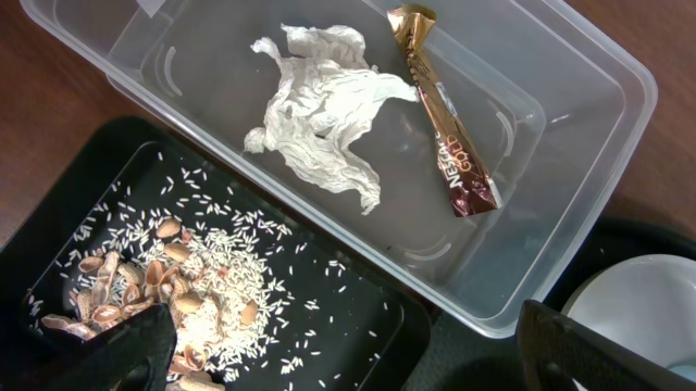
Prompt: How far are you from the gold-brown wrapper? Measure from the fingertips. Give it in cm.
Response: 20.7

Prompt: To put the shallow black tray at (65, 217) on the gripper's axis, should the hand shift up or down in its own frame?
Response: down

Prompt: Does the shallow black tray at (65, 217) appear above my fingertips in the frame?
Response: yes

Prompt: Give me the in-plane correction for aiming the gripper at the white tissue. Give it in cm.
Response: 1.9 left and 1.5 up

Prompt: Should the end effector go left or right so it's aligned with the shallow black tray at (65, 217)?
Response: left

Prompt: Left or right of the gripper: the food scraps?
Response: left

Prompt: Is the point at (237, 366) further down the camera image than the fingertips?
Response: yes

